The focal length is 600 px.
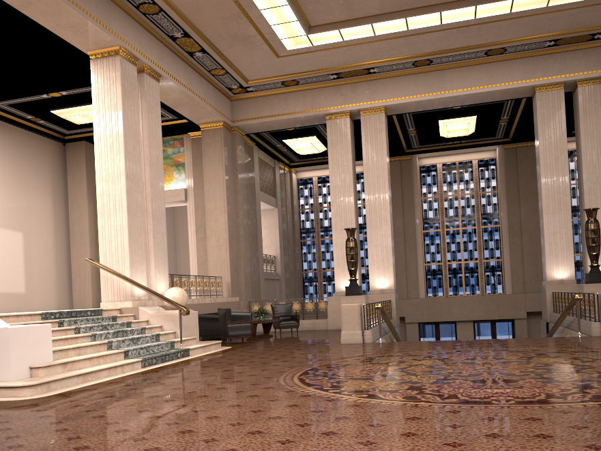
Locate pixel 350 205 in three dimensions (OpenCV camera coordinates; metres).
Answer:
(1.47, -0.56, 17.81)

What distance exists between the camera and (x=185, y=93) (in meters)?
15.8

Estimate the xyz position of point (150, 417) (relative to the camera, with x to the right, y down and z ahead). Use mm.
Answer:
(-1329, 1699, 5148)

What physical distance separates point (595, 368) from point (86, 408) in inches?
224

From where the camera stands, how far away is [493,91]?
17.1m

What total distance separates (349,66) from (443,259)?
1001 cm

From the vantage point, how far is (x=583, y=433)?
392cm

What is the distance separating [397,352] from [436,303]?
45.0 ft

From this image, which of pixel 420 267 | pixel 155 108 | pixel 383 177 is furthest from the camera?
pixel 420 267

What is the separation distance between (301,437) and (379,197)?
45.4 feet

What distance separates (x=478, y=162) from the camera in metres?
24.2

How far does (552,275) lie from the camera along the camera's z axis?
53.3 feet

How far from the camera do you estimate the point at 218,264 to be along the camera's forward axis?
17.9m

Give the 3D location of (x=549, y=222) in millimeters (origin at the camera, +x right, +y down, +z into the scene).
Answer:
(6680, -71, 16427)

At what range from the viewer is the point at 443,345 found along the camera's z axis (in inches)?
420

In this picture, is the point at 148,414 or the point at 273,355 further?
the point at 273,355

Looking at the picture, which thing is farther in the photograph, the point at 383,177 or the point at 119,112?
the point at 383,177

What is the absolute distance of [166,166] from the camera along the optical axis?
19.5 meters

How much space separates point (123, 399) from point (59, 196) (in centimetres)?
1456

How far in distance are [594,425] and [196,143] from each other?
16498 mm

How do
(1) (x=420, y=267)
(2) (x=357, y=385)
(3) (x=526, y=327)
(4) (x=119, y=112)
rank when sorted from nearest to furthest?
(2) (x=357, y=385), (4) (x=119, y=112), (3) (x=526, y=327), (1) (x=420, y=267)

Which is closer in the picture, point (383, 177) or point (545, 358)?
point (545, 358)

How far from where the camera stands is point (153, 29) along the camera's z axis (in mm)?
14046
